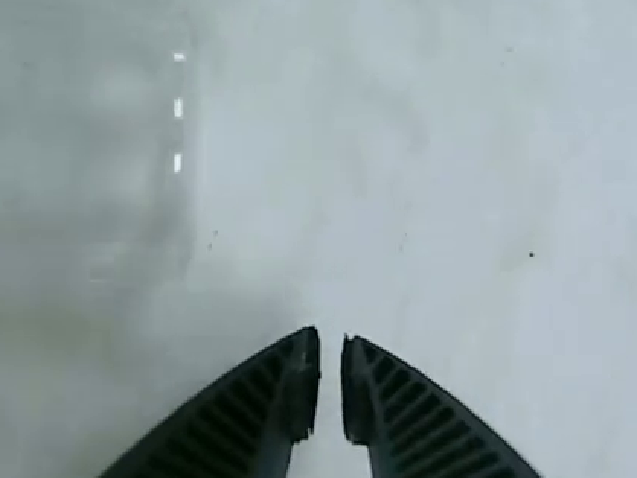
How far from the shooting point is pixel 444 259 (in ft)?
0.568

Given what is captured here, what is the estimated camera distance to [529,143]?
18.1cm

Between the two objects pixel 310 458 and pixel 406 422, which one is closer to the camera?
pixel 406 422

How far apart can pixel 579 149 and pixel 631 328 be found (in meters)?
0.051

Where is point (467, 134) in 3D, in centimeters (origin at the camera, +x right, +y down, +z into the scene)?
(3.8, -2.7, 17.7)

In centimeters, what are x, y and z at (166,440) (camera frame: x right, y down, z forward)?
(-2.2, 2.9, 10.0)

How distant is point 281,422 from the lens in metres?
0.114

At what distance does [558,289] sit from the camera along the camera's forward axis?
0.179 m

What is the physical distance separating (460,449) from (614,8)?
0.145 metres

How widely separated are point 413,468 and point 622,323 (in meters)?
0.111

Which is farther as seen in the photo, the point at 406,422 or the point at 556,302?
the point at 556,302

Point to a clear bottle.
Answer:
(23, 116)

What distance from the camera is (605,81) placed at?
187mm

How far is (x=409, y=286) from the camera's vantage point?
0.171 m

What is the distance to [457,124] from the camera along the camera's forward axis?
0.580 feet

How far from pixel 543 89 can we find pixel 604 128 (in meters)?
0.021

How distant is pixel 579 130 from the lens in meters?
0.184
